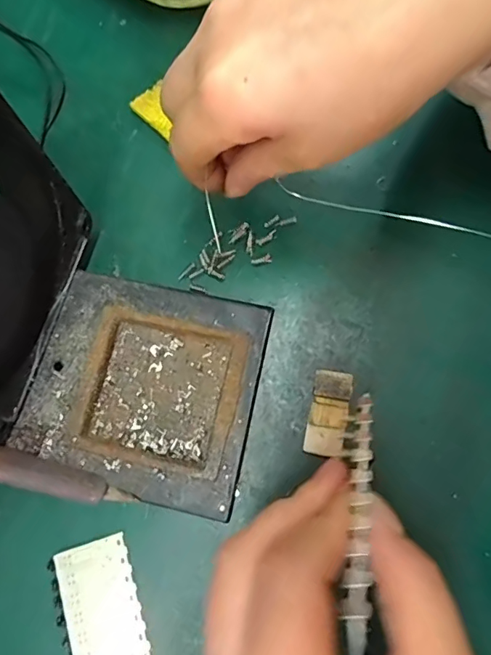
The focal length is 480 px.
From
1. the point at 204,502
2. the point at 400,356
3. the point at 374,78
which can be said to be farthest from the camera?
the point at 400,356

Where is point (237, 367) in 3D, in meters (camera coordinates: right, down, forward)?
(-0.004, 0.019, 0.228)

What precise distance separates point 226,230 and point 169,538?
156mm

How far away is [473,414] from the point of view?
0.228 metres

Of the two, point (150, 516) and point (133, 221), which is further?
point (133, 221)

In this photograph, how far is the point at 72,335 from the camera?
23.9cm

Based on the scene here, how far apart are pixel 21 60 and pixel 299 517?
310mm

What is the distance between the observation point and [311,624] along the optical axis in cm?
11.9

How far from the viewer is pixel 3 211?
0.195 metres

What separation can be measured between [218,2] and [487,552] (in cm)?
24.3

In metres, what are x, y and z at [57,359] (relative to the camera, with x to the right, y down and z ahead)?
(-0.092, 0.016, 0.236)

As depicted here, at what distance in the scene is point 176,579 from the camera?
21.9cm

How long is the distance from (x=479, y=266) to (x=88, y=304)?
0.200 m

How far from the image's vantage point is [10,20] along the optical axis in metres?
0.305

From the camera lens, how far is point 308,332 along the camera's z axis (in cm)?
24.3

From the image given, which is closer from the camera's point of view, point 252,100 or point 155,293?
point 252,100

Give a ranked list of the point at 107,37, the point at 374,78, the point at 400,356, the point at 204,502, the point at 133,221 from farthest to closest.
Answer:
the point at 107,37
the point at 133,221
the point at 400,356
the point at 204,502
the point at 374,78

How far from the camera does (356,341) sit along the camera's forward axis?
240mm

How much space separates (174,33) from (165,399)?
22.1 centimetres

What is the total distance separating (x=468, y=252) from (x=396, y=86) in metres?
0.117

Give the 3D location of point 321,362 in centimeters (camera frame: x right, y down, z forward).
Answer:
(3.7, 1.7, 23.8)

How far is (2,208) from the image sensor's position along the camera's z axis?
0.194 meters

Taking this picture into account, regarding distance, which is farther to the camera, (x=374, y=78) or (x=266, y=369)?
(x=266, y=369)
